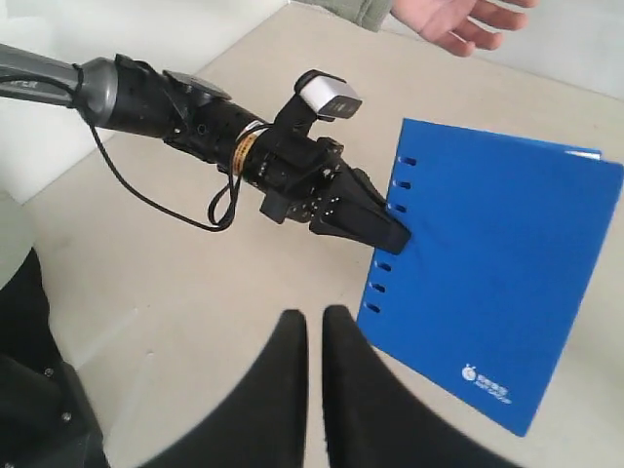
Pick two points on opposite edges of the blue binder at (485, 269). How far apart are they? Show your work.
Physical size ≈ 17.2 cm
Edges: (456, 395), (516, 137)
Apparent size = √((516 - 456)² + (395 - 137)²) = 265 px
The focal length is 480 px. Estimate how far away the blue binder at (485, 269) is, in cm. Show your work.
Depth = focal length × physical size / apparent size = 480 × 17.2 / 265 = 31.2 cm
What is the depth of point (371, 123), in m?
0.72
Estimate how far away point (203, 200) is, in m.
0.71
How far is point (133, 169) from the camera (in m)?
0.81
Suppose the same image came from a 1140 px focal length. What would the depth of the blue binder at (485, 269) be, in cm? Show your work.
Depth = focal length × physical size / apparent size = 1140 × 17.2 / 265 = 74.0 cm
